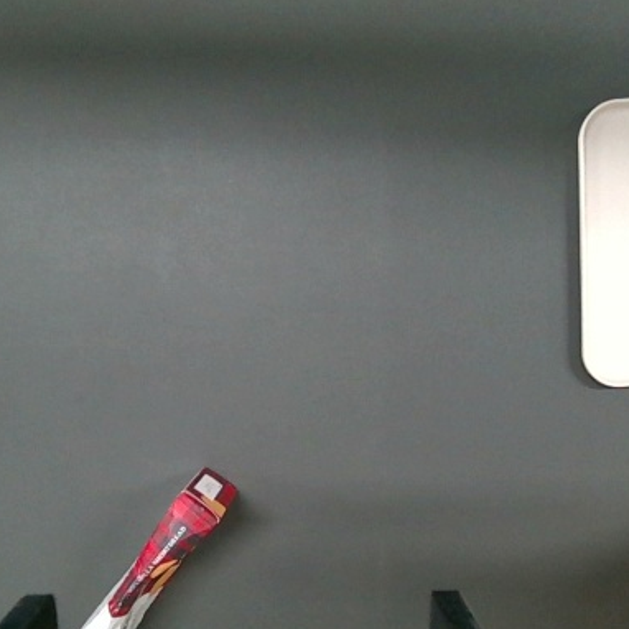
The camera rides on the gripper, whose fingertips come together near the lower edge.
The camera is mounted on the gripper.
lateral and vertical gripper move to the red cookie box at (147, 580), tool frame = left by 4.1 inches, down by 6.6 inches
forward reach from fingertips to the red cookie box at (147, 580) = 14.0 inches
